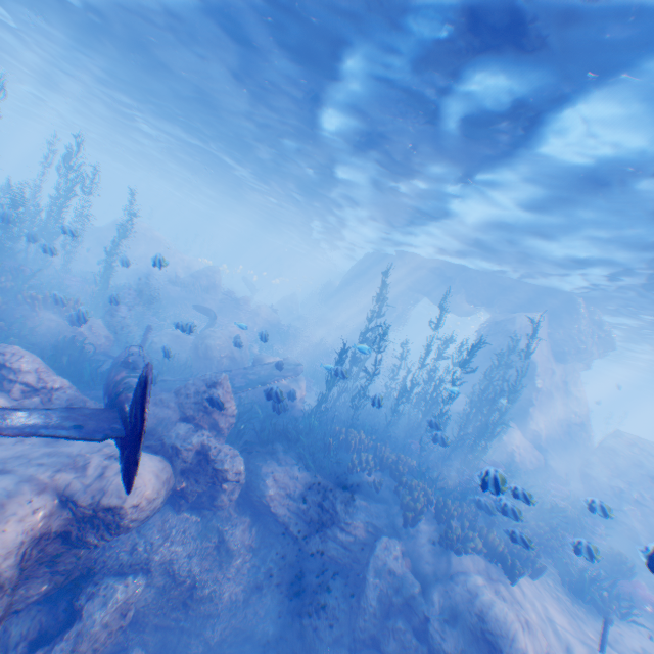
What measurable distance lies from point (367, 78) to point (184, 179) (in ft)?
125

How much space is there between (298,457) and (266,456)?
52.0 inches

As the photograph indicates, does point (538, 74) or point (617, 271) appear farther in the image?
point (617, 271)

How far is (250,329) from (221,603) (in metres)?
18.1

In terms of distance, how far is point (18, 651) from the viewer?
587 centimetres

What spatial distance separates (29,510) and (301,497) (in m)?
6.81

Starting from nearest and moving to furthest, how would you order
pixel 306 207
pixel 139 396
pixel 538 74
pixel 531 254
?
pixel 139 396 < pixel 538 74 < pixel 531 254 < pixel 306 207

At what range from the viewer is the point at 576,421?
2212cm

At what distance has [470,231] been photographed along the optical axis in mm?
19203

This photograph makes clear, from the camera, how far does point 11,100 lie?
1512 inches

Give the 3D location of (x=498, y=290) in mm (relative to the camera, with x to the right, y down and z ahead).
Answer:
(13094, -2775, 25016)

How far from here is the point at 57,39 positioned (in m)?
17.2

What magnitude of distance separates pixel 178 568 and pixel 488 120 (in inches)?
603

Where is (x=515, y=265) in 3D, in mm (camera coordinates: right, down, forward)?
(12441, -4080, 21578)

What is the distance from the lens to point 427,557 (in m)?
9.43

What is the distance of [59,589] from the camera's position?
6.73 m

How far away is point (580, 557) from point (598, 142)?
14.8 meters

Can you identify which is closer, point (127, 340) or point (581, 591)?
point (581, 591)

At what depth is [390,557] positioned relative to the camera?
29.7 ft

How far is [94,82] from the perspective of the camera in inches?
832

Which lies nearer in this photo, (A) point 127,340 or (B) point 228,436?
(B) point 228,436

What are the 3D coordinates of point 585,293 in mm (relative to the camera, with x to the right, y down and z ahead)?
(16866, -2171, 21375)

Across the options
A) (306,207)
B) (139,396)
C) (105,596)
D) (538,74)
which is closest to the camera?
(139,396)
